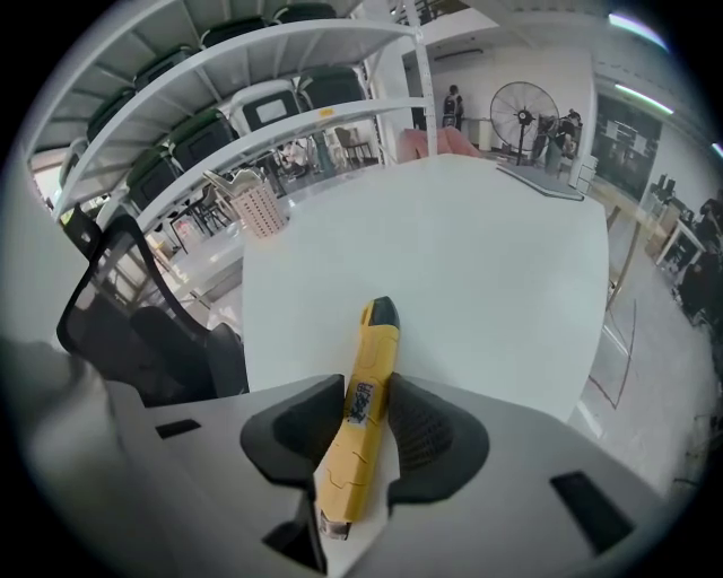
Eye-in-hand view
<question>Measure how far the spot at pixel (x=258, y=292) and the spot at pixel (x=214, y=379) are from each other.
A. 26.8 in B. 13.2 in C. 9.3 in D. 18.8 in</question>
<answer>C</answer>
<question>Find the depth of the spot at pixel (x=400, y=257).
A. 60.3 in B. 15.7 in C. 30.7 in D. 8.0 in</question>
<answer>D</answer>
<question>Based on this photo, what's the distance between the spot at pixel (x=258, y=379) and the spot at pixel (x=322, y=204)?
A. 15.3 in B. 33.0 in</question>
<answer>A</answer>
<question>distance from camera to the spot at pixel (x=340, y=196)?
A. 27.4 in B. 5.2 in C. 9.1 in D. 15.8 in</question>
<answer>D</answer>
